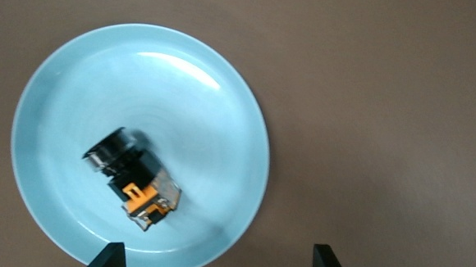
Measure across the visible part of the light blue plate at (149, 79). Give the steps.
Physical size ≈ 18.9 cm
Opposite edges: (16, 111), (264, 188)
Size in the image = √((264 − 16)² + (188 − 111)²) = 260 px
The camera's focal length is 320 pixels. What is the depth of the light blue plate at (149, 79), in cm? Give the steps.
Depth = focal length × physical size ÷ size in the image = 320 × 18.9 ÷ 260 = 23.3 cm
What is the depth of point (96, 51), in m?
0.23
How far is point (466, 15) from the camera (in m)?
0.23
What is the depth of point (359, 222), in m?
0.25
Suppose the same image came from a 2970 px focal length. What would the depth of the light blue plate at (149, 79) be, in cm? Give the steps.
Depth = focal length × physical size ÷ size in the image = 2970 × 18.9 ÷ 260 = 215.9 cm
